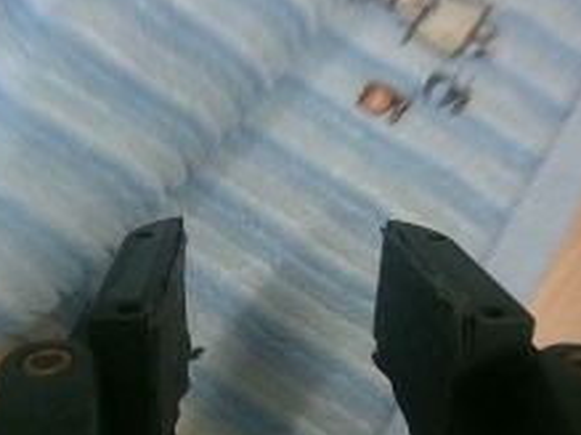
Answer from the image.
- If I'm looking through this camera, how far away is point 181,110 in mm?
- 147mm
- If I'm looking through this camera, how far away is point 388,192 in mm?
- 150mm
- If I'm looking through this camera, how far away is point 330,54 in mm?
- 161mm
